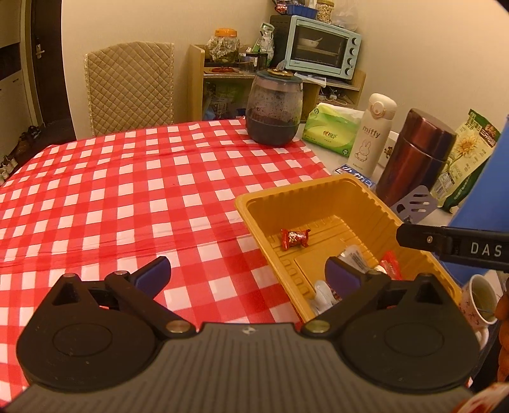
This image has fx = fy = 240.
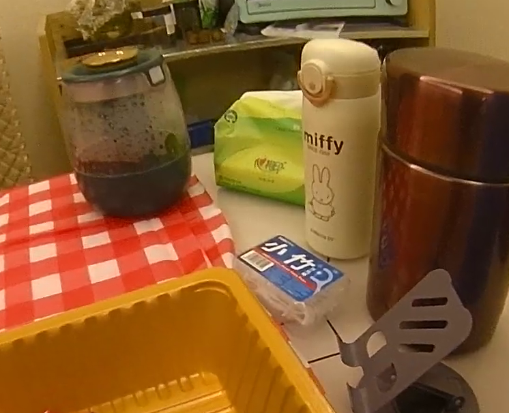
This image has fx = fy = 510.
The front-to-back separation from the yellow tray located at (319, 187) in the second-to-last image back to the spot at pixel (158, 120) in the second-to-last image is 705 millimeters.
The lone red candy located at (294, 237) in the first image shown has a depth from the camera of 307 millimeters.
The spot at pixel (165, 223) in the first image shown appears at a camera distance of 320 millimeters.
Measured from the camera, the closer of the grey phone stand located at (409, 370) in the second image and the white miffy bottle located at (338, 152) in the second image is the grey phone stand.
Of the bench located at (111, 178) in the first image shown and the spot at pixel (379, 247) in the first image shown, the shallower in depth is the spot at pixel (379, 247) in the first image shown.
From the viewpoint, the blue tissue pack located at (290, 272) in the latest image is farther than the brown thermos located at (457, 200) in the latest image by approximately 93 millimeters.
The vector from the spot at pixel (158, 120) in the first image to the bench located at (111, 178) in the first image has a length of 763 millimeters.
